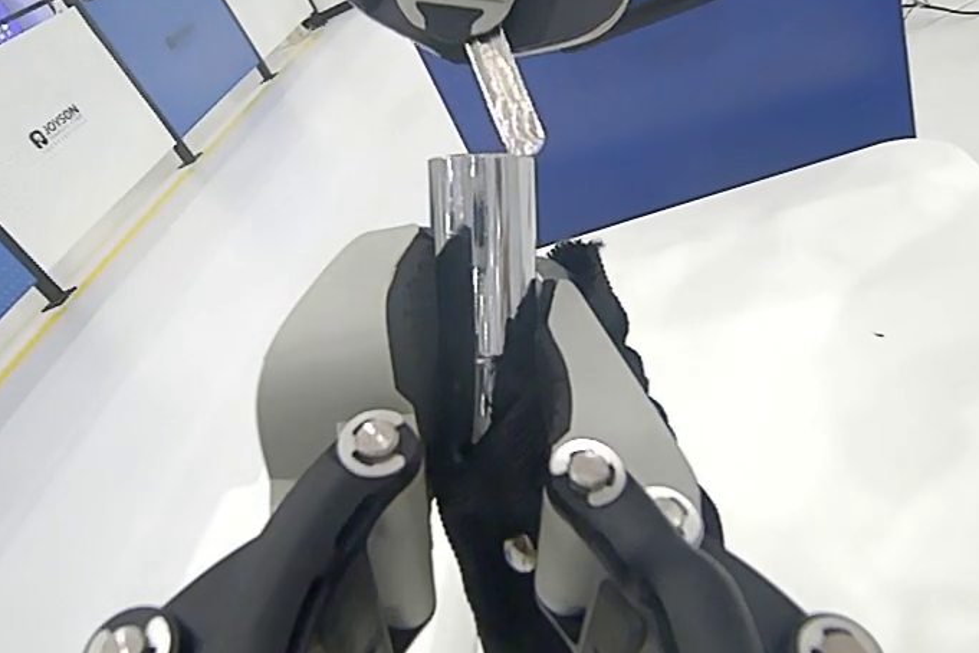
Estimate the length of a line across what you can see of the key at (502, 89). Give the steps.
Real span ≈ 2.3 cm
Edge pixels: (483, 42), (531, 156)
Apparent span = sqrt((531 - 483)^2 + (156 - 42)^2) = 124 px
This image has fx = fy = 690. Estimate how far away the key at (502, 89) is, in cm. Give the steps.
Distance from the camera = focal length * real span / apparent span = 690 * 2.3 / 124 = 12.8 cm
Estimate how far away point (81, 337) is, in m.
2.819
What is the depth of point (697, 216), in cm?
60.2
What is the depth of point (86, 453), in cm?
202.4
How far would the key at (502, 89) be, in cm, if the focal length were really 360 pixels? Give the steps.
Distance from the camera = focal length * real span / apparent span = 360 * 2.3 / 124 = 6.7 cm
